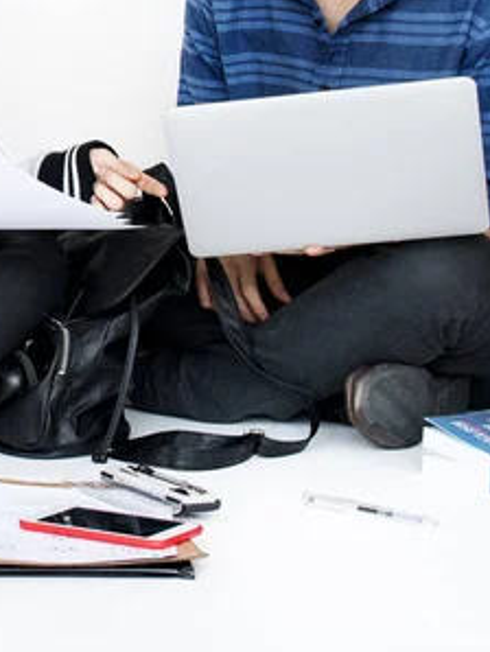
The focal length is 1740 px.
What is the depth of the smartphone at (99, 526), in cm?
198.6
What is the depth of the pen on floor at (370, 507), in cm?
223.8
